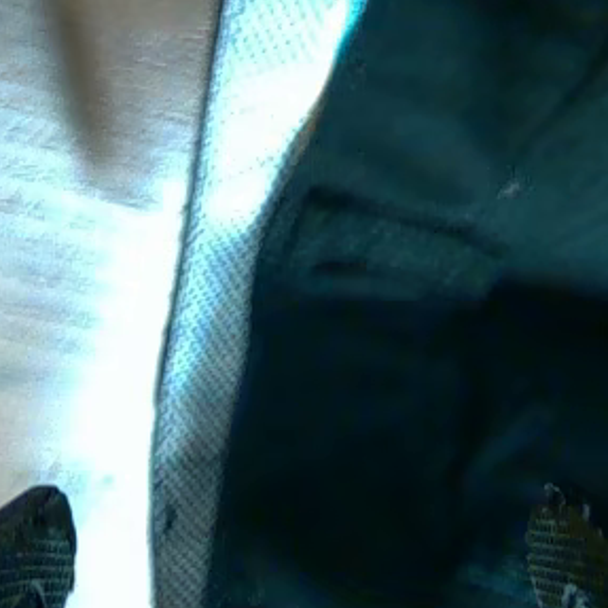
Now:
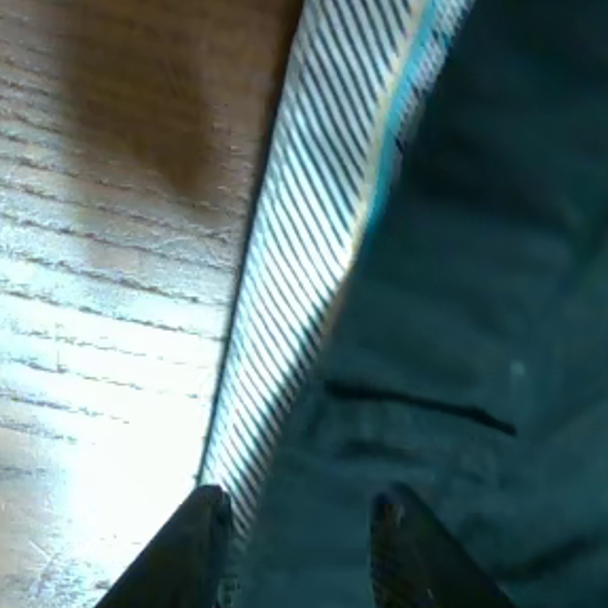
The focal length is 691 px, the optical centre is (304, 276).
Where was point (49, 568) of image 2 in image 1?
[54, 465]
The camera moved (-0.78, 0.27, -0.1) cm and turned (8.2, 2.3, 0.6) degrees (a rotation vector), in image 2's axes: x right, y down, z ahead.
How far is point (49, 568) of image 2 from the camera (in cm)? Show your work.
Match in image 1: (54, 465)
Lens distortion: small
Corrected for the turn = (54, 465) rotated by (-8.2, -2.3, -0.6) degrees = (11, 584)
Shift in x = 11 - 49 = -38 px
Pixels from centre = 11 - 304 = -293 px
Depth = (focal length * move right - pixels from centre * move ahead) / shift = (691 * (-0.78) - (-293) * (-0.1)) / (-38) = (-538.98 - 29.3) / (-38) = -568.28 / (-38) = 15.0 cm
